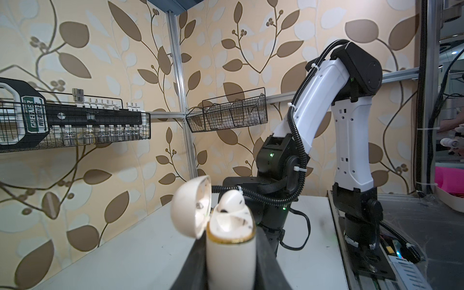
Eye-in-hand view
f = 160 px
Q1. What's the white earbud at <232, 198>'s width? In centimeters, please.
A1. 1.3

Q2. Depth of the white earbud at <232, 198> from the viewer? In centimeters, please.
A2. 7.7

Q3. Say the depth of the cream oval plastic charging case. In centimeters, please.
A3. 7.0

Q4. How far is the cream oval plastic charging case at <191, 202> from the white earbud at <232, 198>? In centimeters, please.
A4. 1.9

